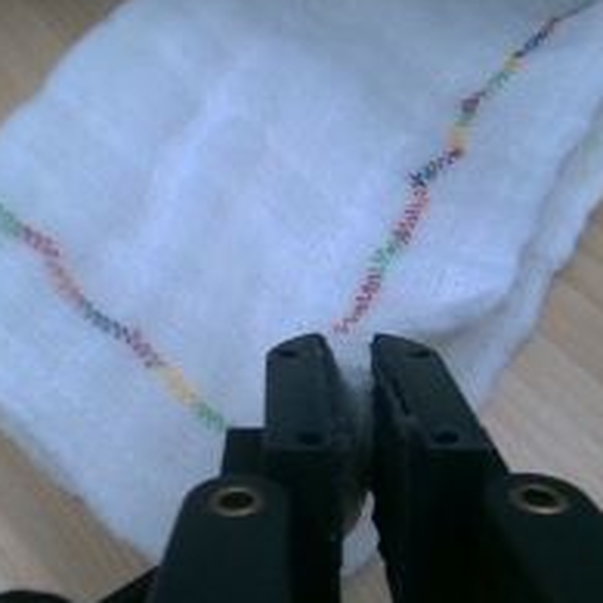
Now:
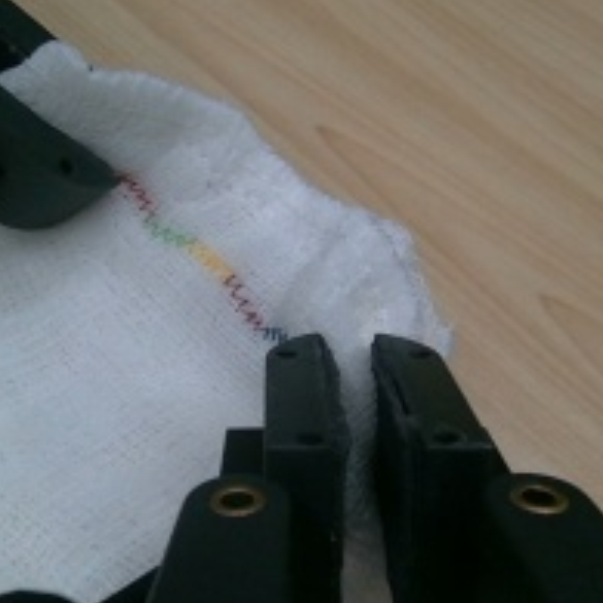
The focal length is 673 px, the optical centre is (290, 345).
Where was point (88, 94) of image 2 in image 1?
out of view
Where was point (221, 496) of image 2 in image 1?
on the gripper
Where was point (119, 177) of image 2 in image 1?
out of view
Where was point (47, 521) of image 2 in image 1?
[503, 10]
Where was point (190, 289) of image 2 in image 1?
out of view
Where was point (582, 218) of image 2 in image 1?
out of view
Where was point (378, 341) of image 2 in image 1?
on the gripper
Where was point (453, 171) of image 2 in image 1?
out of view
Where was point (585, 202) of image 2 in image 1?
out of view
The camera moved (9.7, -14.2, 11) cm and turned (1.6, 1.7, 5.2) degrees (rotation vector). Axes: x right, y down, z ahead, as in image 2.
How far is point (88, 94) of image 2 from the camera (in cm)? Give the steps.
Match in image 1: out of view, so can't triangulate
Estimated depth ≈ 11.8 cm
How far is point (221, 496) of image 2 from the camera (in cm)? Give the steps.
Match in image 1: it moves with the camera, so can't triangulate
Estimated depth ≈ 6.9 cm
